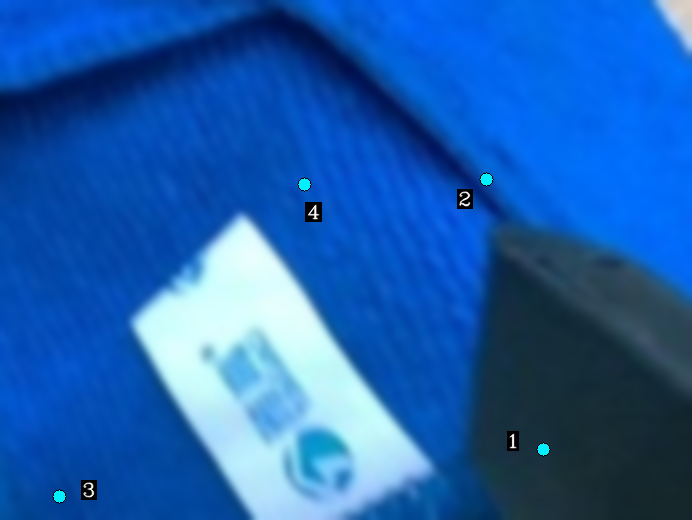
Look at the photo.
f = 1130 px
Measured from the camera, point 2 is 5.4 in away.
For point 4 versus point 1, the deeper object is point 4.
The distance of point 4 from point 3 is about 1.9 in.
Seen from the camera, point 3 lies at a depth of 5.3 in.
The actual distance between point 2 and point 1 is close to 1.9 in.
